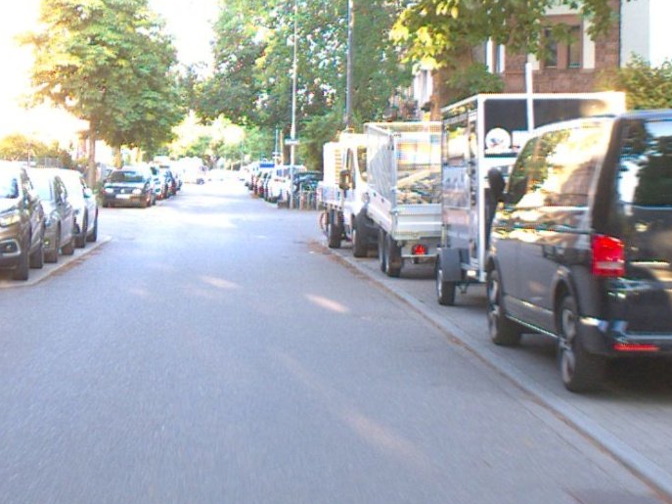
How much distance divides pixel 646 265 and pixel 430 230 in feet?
38.3

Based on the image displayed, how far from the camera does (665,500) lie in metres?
7.93

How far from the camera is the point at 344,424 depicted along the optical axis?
9.80 metres

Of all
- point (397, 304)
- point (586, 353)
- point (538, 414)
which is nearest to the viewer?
point (538, 414)

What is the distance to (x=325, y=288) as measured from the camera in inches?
821

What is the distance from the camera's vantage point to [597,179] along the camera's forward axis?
11247 millimetres

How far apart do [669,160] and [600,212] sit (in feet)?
1.86

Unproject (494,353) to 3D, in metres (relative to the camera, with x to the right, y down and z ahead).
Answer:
(1.37, 0.83, 13.78)

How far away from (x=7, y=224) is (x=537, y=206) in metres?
10.1

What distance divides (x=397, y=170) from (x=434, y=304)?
4330mm

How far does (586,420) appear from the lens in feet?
33.5

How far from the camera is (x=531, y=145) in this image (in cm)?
1386

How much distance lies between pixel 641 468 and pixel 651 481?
28 centimetres

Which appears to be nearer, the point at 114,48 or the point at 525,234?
the point at 525,234

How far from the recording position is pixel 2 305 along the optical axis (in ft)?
58.4

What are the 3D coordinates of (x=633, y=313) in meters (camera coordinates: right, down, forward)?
(2.01, 0.39, 10.83)

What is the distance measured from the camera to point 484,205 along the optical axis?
17.0m

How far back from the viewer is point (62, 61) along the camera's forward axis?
60.4 meters

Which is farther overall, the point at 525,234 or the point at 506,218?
the point at 506,218

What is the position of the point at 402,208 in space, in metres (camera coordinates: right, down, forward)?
(0.94, -0.58, 22.42)

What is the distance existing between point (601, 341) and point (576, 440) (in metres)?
1.35

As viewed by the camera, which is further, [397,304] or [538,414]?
[397,304]

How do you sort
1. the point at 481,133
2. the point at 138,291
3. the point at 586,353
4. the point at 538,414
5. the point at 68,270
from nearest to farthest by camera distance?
the point at 538,414 → the point at 586,353 → the point at 481,133 → the point at 138,291 → the point at 68,270
